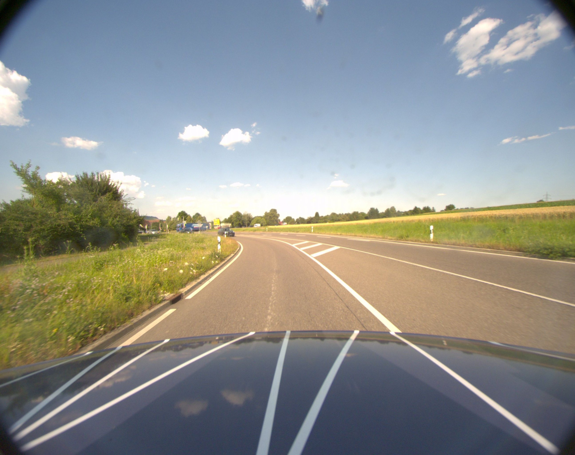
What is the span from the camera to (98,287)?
15.1 ft

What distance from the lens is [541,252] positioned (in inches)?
270

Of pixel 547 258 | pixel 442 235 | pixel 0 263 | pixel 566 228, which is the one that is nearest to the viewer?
pixel 547 258

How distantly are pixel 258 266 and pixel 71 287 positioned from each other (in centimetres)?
550

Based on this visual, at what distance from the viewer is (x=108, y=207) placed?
61.7ft

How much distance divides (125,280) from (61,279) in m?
1.60

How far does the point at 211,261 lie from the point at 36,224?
9354mm

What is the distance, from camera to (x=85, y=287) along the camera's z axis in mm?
4613

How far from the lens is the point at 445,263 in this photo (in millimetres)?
7317

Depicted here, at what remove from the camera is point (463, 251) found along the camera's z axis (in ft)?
30.7

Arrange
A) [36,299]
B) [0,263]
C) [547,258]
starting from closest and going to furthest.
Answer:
[36,299]
[547,258]
[0,263]

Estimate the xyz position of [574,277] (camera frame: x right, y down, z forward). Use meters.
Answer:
(7.28, 1.21, 5.15)

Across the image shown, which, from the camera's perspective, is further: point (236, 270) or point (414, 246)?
point (414, 246)

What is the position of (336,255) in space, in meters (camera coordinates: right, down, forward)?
(2.48, 1.34, 10.55)

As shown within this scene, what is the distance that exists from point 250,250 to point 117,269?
348 inches

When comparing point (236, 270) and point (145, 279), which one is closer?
point (145, 279)

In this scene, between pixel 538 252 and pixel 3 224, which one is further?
pixel 3 224

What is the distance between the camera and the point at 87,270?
6.28 meters

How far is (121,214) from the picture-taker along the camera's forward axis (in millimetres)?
18710

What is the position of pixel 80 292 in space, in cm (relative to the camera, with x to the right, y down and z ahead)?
(-445, 134, 432)

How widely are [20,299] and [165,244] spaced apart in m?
9.96

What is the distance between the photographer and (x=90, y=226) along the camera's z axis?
1344cm

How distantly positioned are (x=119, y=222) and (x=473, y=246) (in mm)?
26263
